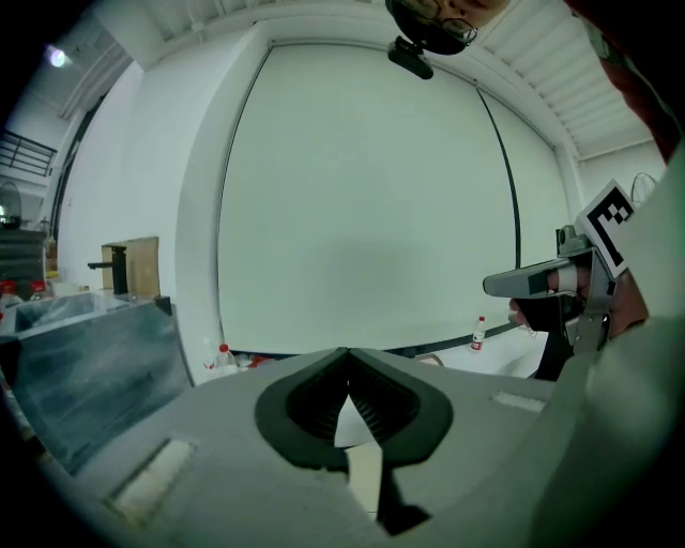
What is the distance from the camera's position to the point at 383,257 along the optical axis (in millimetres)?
642

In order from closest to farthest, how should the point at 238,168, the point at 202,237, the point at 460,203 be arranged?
the point at 202,237 < the point at 238,168 < the point at 460,203

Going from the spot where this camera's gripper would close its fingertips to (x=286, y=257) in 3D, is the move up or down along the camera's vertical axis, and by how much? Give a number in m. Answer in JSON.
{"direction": "up", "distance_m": 0.103}

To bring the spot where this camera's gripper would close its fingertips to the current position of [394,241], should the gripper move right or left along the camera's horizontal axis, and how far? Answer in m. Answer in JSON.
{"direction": "right", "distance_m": 0.199}

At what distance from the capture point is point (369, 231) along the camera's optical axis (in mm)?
628

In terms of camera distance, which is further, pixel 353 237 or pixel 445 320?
pixel 445 320

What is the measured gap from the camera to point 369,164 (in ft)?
2.000

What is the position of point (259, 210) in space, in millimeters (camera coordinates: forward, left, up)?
(576, 335, 238)

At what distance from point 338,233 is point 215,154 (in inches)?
24.70

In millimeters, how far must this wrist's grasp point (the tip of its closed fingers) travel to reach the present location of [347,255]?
528

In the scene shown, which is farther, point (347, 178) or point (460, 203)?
point (460, 203)

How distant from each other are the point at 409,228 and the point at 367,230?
0.185m

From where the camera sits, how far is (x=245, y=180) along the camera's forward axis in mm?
560

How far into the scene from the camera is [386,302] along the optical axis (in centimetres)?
65.8

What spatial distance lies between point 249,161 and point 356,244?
58.7 centimetres

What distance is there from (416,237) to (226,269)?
809mm

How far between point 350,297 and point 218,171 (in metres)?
0.776

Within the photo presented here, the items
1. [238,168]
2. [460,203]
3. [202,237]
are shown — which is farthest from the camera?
[460,203]

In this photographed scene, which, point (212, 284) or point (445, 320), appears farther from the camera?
point (445, 320)

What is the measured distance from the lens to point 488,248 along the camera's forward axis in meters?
0.706

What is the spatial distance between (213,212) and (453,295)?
1.138 meters

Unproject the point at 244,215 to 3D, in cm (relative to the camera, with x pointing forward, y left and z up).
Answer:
(57.1, 39.9, 22.0)

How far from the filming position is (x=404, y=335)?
68.0 cm

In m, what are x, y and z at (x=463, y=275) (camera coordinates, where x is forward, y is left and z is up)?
(0.695, -0.595, -0.026)

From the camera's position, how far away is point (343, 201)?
609mm

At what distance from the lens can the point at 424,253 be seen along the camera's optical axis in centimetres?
66.0

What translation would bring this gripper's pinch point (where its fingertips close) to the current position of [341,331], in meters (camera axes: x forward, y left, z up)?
(0.535, 0.017, -0.200)
